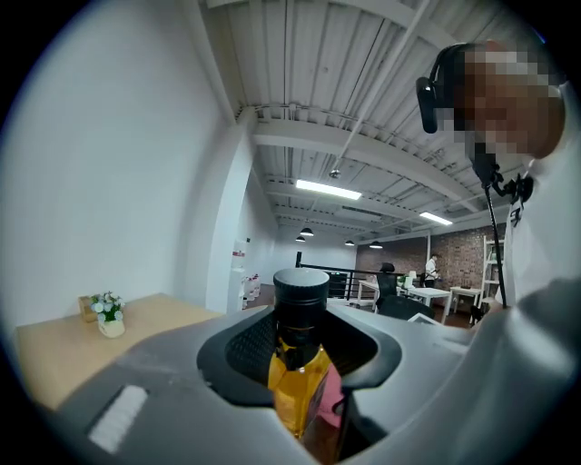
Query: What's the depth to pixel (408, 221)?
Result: 3.79 m.
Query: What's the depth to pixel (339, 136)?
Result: 1.54 m.
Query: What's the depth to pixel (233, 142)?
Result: 1.25 m.
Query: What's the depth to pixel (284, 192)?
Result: 3.37 m.
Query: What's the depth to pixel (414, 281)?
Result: 2.61 m.
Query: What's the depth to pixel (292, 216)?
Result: 4.48 m.
